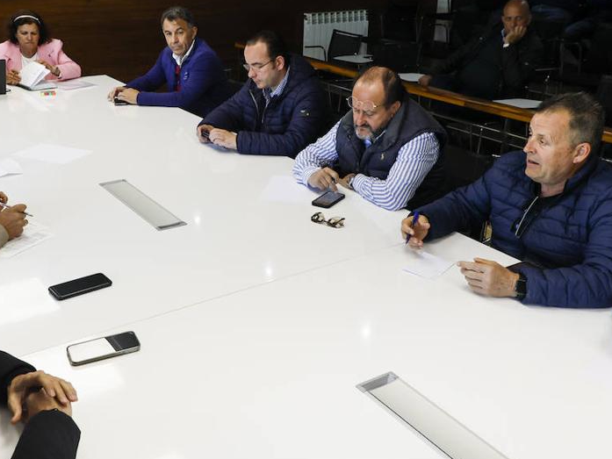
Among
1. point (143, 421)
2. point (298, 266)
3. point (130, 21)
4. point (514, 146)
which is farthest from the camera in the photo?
point (130, 21)

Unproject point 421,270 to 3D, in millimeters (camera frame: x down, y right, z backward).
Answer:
(125, 352, -2068)

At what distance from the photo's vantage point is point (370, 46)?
7569mm

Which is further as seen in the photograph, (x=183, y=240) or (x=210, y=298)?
(x=183, y=240)

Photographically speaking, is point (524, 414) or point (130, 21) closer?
point (524, 414)

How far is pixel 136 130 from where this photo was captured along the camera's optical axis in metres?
3.49

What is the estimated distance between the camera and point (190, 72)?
414cm

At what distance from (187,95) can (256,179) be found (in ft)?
4.86

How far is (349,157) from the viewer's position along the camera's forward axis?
2.91 meters

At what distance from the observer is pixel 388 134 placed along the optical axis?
2.74 metres

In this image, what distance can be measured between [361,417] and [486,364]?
382 millimetres

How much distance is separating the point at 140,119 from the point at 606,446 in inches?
118

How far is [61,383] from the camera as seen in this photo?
140cm

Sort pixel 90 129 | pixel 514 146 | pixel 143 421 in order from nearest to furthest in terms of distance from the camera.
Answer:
pixel 143 421, pixel 90 129, pixel 514 146

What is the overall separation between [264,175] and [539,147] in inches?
46.9

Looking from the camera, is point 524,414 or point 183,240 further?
point 183,240

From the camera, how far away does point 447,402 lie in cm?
150

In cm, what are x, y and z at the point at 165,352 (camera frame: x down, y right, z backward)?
(30, -35, -160)

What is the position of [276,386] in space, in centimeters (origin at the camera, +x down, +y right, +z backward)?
(36, -7, -151)

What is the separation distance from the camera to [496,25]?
17.9 feet

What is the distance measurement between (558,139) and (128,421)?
1538 millimetres

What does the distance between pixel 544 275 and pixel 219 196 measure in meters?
1.26

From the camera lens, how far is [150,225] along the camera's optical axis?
2305mm
